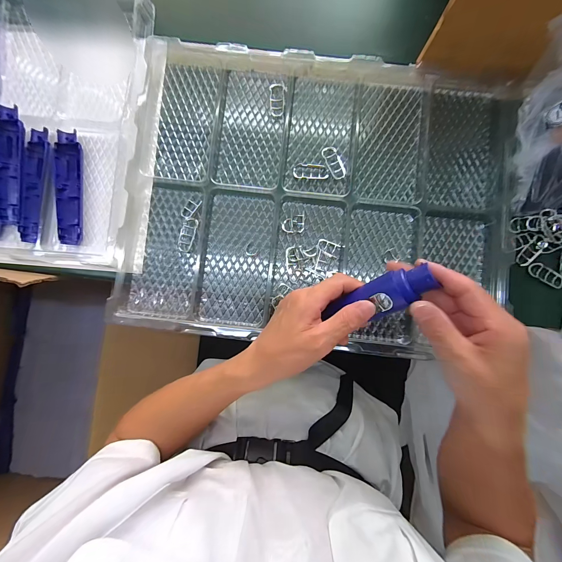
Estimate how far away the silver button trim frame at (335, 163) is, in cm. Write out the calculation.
Endpoints: (327, 147), (341, 179)
Actual size ≈ 5.4 cm
Size in pixels = √((341 − 327)² + (179 − 147)²) = 35 px
Focal length ≈ 270 px
Distance from the camera = focal length × actual size / size in pixels = 270 × 5.4 / 35 = 41.7 cm
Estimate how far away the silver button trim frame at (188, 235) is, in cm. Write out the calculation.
Endpoints: (191, 218), (183, 252)
Actual size ≈ 5.1 cm
Size in pixels = √((191 − 183)² + (252 − 218)²) = 35 px
Distance from the camera = focal length × actual size / size in pixels = 270 × 5.1 / 35 = 39.3 cm
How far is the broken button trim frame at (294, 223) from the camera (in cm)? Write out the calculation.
Endpoints: (281, 224), (304, 224)
Actual size ≈ 3.5 cm
Size in pixels = 304 − 281 = 23 px
Distance from the camera = focal length × actual size / size in pixels = 270 × 3.5 / 23 = 41.1 cm
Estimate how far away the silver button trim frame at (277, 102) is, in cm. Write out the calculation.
Endpoints: (277, 83), (277, 118)
Actual size ≈ 5.4 cm
Size in pixels = 118 − 83 = 35 px
Distance from the camera = focal length × actual size / size in pixels = 270 × 5.4 / 35 = 41.7 cm
